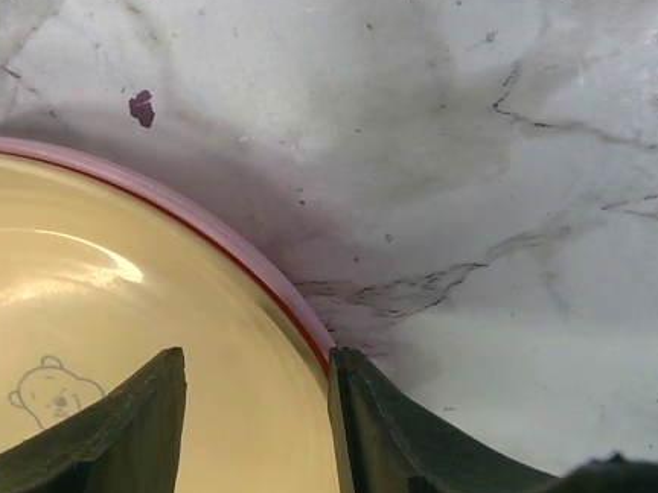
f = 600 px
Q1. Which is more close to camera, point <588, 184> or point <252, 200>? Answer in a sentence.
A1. The nearer one is point <588, 184>.

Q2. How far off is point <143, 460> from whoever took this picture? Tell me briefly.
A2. Somewhere near 10.2 cm.

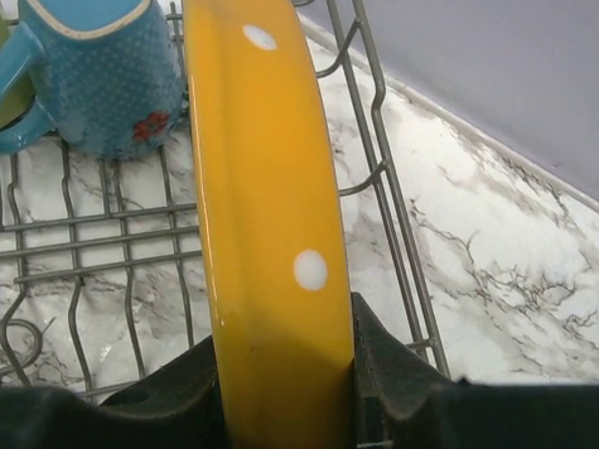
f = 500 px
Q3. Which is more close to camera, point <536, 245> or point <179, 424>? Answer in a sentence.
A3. The nearer one is point <179, 424>.

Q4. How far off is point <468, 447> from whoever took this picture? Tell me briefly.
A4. Somewhere near 3.0 cm.

